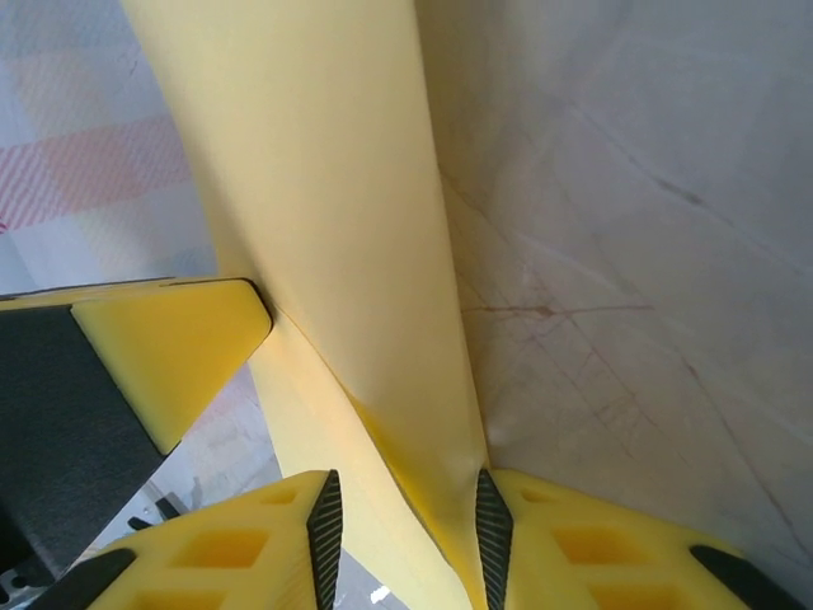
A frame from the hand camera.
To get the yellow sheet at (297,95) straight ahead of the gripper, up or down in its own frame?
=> up
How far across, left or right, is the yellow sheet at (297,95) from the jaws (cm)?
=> left by 1.9 cm
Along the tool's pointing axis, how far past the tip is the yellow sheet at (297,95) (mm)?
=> around 22 mm
